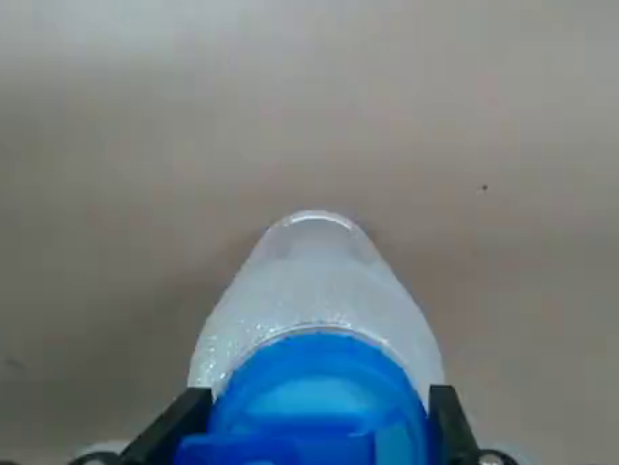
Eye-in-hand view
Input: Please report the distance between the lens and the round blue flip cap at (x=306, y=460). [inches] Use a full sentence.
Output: The z-distance from the camera to the round blue flip cap at (x=306, y=460) is 5.0 in.
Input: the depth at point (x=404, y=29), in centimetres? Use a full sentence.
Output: Point (x=404, y=29) sits 36.2 cm from the camera.
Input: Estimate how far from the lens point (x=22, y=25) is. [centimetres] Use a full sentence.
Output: The camera is separated from point (x=22, y=25) by 38.5 cm.
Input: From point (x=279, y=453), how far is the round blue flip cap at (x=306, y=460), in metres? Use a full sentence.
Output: distance from point (x=279, y=453) to the round blue flip cap at (x=306, y=460) is roughly 0.007 m
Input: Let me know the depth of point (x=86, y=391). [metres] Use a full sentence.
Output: Measured from the camera, point (x=86, y=391) is 0.433 m away.
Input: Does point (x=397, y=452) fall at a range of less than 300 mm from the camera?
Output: yes
